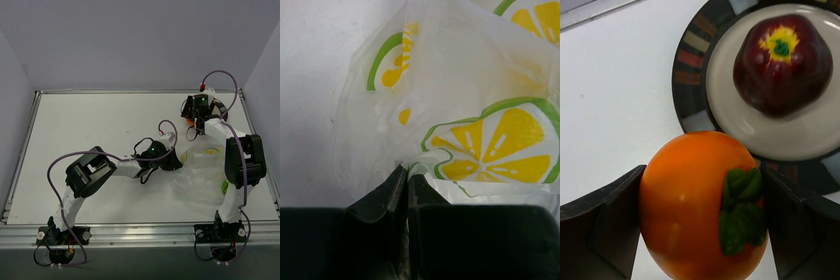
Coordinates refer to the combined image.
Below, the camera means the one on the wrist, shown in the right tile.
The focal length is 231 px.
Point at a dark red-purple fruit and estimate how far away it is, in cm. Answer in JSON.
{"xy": [782, 60], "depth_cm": 14.6}
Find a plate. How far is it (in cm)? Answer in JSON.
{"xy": [694, 58], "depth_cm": 23.2}
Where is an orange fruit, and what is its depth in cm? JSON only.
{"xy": [698, 204], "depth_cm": 10.1}
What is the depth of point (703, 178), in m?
0.10
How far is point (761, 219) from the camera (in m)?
0.11
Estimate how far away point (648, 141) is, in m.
0.25
